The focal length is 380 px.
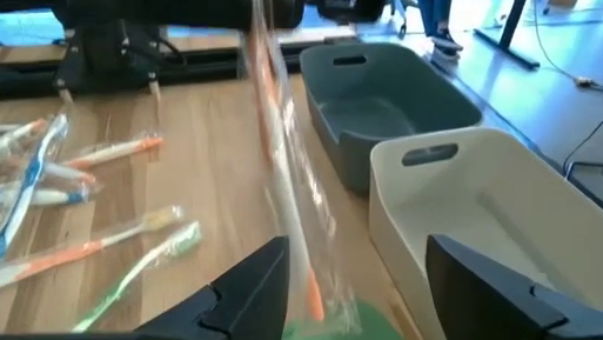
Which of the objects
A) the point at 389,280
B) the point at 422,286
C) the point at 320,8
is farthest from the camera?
the point at 389,280

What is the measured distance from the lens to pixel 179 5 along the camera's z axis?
141 millimetres

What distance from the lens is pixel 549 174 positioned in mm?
286

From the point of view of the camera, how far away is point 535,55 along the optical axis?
281.6 cm

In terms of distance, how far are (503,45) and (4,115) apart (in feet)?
10.594

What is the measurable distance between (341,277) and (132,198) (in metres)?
0.215

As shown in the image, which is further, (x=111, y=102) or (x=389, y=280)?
(x=111, y=102)

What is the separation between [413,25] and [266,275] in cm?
346.4

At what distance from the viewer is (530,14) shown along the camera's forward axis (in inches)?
136.06

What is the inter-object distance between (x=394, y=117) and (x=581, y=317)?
44.6cm

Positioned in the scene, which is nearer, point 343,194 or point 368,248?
point 368,248

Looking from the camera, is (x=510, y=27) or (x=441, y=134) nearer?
(x=441, y=134)

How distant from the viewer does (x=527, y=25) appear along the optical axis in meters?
3.312

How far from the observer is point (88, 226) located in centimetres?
34.4

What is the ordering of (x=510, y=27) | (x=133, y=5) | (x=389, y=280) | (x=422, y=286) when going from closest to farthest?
(x=133, y=5)
(x=422, y=286)
(x=389, y=280)
(x=510, y=27)

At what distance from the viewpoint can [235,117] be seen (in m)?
0.491

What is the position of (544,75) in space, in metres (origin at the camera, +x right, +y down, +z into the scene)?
(1.713, -0.664, 2.564)

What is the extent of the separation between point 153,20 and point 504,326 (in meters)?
0.157

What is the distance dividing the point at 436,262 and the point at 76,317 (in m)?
0.280

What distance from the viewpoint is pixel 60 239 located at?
0.333m

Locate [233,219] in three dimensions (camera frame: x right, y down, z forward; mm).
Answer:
(-62, 46, 354)

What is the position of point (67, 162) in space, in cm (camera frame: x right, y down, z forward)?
(-23.6, -0.7, 40.0)

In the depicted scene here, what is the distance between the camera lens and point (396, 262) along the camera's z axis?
28.3 centimetres
